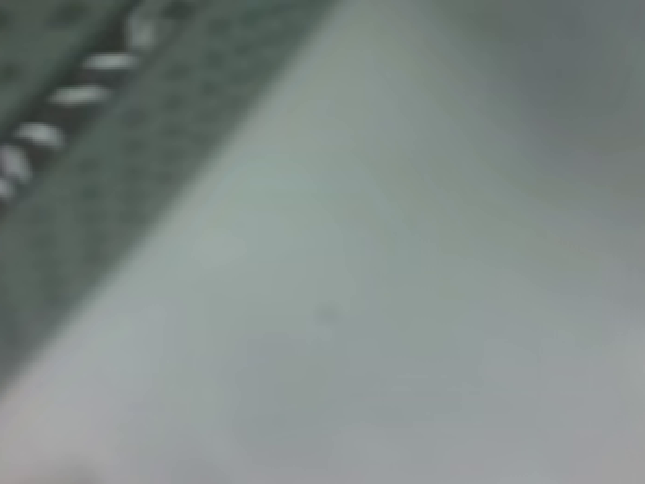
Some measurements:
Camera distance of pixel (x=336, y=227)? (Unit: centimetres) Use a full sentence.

From the lens, pixel (x=336, y=227) is about 24.5 centimetres away.

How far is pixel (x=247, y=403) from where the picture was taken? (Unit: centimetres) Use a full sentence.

The depth of pixel (x=247, y=403) is 22.9 centimetres.

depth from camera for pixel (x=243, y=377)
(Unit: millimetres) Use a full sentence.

The camera is separated from pixel (x=243, y=377) by 231 millimetres.

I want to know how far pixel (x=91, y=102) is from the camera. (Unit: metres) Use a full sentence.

The camera is separated from pixel (x=91, y=102) by 0.141 metres.

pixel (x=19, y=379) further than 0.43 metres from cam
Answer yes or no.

No.

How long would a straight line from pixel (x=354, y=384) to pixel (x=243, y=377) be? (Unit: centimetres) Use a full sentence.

The straight-line distance between pixel (x=354, y=384) and pixel (x=243, y=377) is 2.3 centimetres.

